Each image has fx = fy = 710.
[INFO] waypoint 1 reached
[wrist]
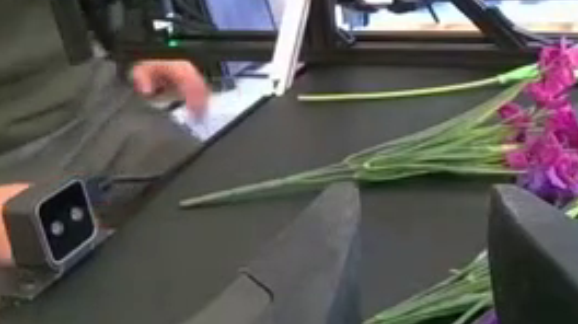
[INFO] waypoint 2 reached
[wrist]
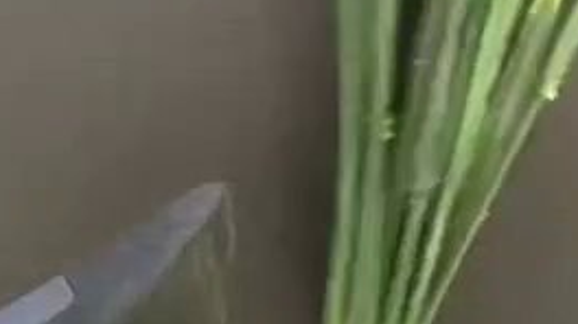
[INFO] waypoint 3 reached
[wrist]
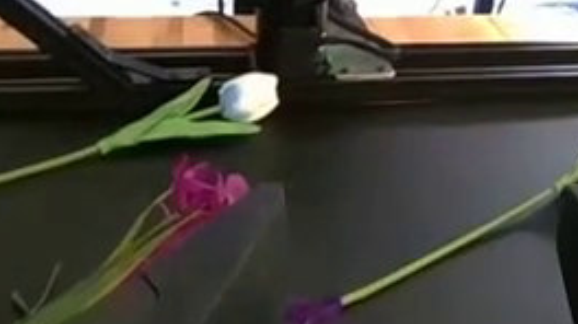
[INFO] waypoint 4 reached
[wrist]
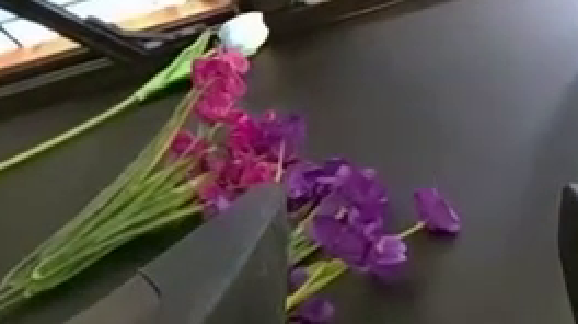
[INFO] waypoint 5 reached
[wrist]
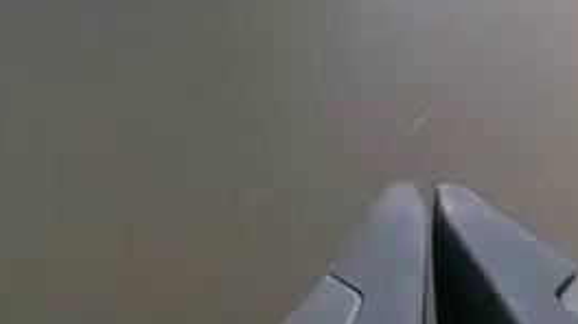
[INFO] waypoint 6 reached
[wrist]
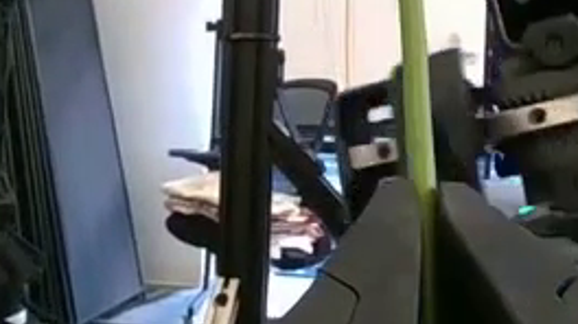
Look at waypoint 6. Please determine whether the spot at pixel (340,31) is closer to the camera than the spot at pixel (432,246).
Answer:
No
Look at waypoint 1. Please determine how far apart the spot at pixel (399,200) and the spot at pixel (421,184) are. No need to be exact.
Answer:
Around 26 mm
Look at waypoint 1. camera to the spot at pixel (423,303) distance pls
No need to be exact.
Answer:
Around 381 mm
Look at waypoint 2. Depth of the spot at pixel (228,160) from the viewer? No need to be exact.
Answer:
Around 130 mm
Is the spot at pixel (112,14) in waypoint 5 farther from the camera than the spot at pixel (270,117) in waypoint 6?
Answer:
No
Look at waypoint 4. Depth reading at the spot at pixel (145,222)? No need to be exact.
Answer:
Around 444 mm
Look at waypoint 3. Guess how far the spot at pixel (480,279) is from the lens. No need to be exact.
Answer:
Around 414 mm
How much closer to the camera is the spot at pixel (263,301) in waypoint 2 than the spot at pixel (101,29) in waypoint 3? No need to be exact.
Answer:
522 mm
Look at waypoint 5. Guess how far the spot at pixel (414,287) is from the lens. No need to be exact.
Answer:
Around 72 mm
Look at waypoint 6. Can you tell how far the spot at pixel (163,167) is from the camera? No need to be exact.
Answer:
Around 3309 mm
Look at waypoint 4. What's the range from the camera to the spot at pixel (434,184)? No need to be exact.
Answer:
Around 433 mm
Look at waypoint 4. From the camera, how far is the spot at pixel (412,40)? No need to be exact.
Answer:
Around 612 mm
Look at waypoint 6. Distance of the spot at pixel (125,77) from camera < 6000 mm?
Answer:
Yes
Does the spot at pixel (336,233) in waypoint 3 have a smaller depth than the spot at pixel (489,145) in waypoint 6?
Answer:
No
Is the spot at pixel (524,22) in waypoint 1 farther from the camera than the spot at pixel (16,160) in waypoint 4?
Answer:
Yes
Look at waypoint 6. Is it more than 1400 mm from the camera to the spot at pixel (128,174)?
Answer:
Yes
